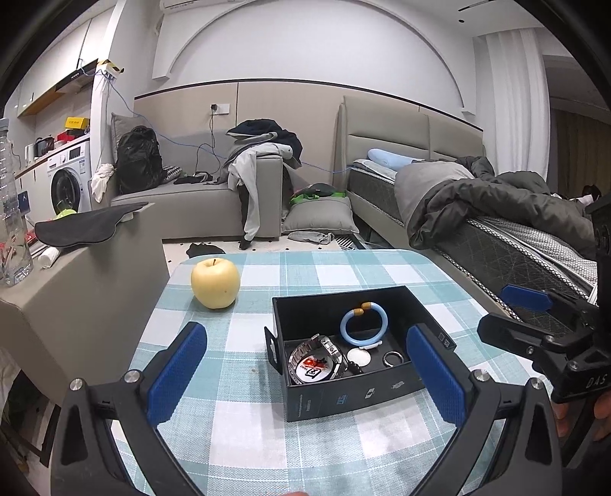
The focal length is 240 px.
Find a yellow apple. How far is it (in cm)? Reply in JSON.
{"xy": [215, 282], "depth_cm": 30.4}
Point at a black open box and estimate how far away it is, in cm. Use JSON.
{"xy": [344, 397], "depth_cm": 18.2}
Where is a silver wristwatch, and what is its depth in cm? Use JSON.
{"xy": [332, 347], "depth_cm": 22.8}
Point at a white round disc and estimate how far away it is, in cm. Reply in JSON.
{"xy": [359, 358], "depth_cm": 26.6}
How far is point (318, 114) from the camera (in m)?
1.704
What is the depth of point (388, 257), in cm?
53.4
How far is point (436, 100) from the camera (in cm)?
171.7
